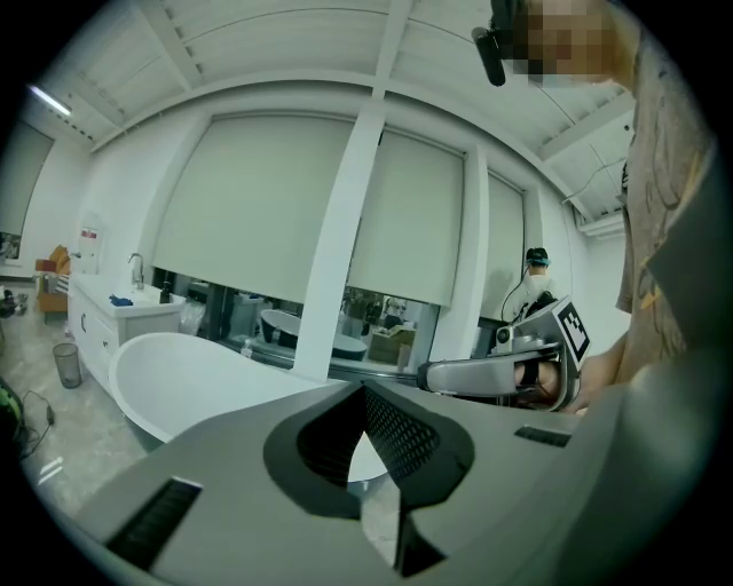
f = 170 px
- direct distance the spot at (494, 244)–the spot at (477, 149) (metres): 0.854
- depth at the spot at (252, 282) (metres): 1.004
- depth to the spot at (494, 244) (metres): 1.299
- true distance the spot at (359, 181) to the spot at (317, 183) (metres): 0.313
- estimated 3D distance, the spot at (433, 149) to the spot at (267, 148) (metres): 1.380
- the spot at (267, 148) depth estimate (metres): 1.011
